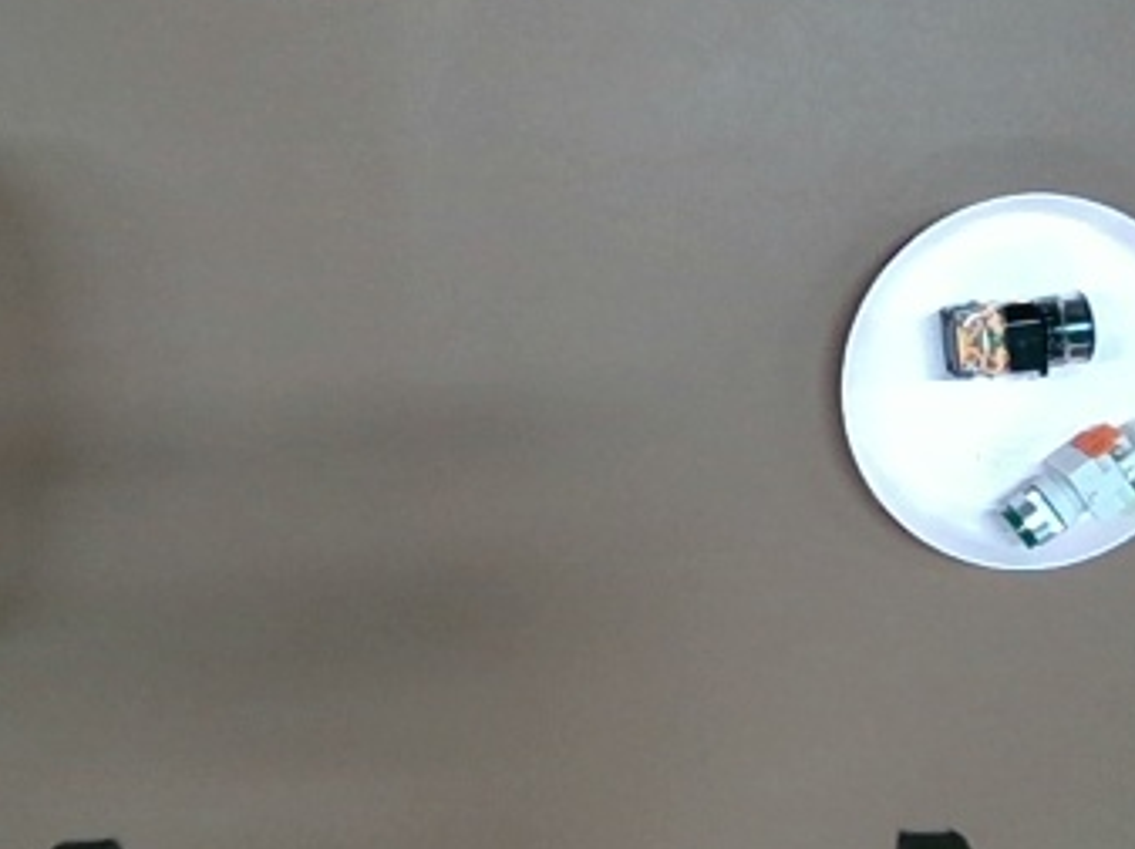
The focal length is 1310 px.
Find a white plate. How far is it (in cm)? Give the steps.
Location: (944, 449)
Endpoints: (1032, 197), (1032, 567)
Size in the image = 567 − 197 = 370 px
Actual size ≈ 18.1 cm
Depth = focal length × actual size / size in the image = 1310 × 18.1 / 370 = 64.1 cm
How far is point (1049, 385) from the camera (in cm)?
64.4
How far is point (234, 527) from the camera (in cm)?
66.1
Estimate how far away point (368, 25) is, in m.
0.627
